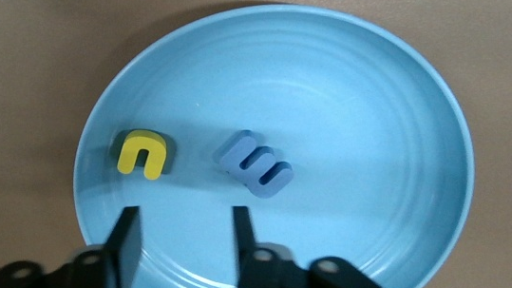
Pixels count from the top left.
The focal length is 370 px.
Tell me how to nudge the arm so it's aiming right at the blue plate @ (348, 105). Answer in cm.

8.2 to the right, 4.9 up

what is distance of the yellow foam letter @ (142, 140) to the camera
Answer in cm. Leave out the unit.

18.9

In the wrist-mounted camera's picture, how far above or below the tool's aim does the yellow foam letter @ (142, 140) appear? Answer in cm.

3.1 up

